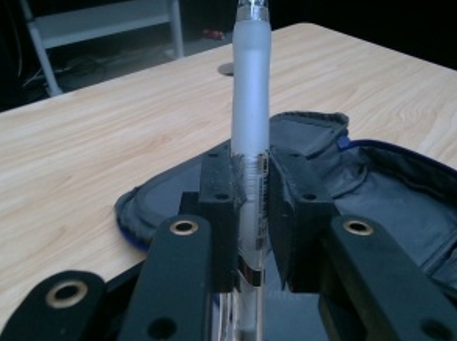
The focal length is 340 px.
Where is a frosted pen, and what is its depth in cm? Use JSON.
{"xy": [251, 33], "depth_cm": 12.0}
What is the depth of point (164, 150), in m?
0.360
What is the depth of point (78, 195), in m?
0.311
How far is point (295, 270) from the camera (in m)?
0.079
